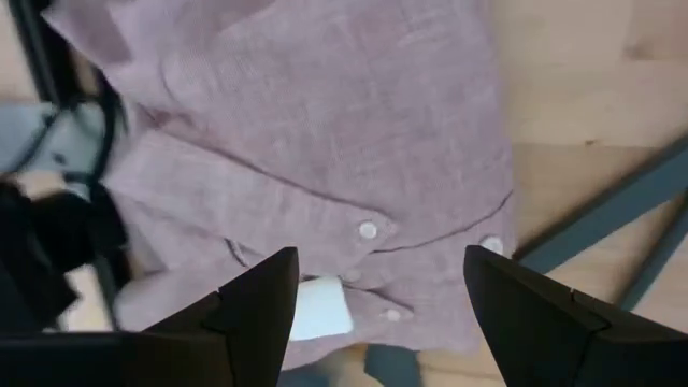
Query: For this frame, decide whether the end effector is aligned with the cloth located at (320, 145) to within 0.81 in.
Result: no
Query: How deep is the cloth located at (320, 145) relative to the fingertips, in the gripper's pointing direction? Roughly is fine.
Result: approximately 6 cm
